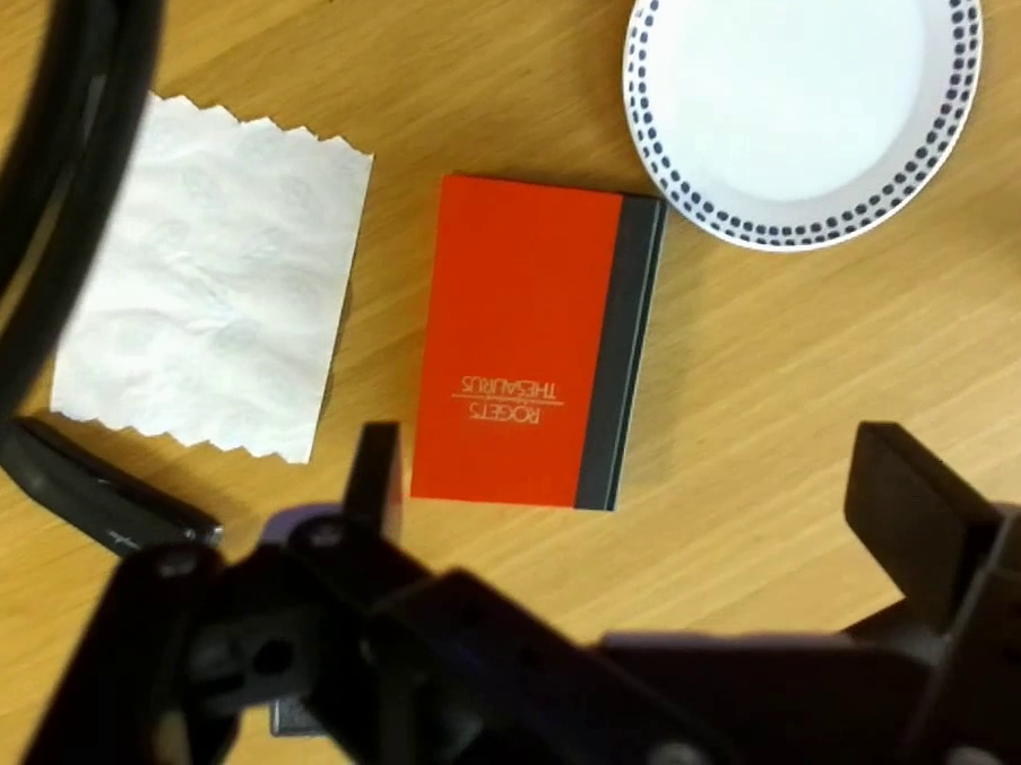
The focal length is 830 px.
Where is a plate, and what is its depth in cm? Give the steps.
Pixel: (804, 51)
Edges: (624, 101), (972, 101)
Apparent size = 972 − 624 = 348 px
Physical size ≈ 26.3 cm
Depth = focal length × physical size / apparent size = 830 × 26.3 / 348 = 62.7 cm
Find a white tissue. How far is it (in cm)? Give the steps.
Pixel: (196, 348)
Edges: (175, 437), (248, 122)
Apparent size = √((248 − 175)² + (437 − 122)²) = 323 px
Physical size ≈ 24.0 cm
Depth = focal length × physical size / apparent size = 830 × 24.0 / 323 = 61.7 cm
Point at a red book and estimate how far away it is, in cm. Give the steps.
Pixel: (547, 249)
Edges: (519, 502), (554, 188)
Apparent size = √((554 − 519)² + (502 − 188)²) = 316 px
Physical size ≈ 23.3 cm
Depth = focal length × physical size / apparent size = 830 × 23.3 / 316 = 61.2 cm
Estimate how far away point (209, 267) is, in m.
0.600
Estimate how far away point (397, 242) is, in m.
0.608
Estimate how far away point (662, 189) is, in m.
0.602
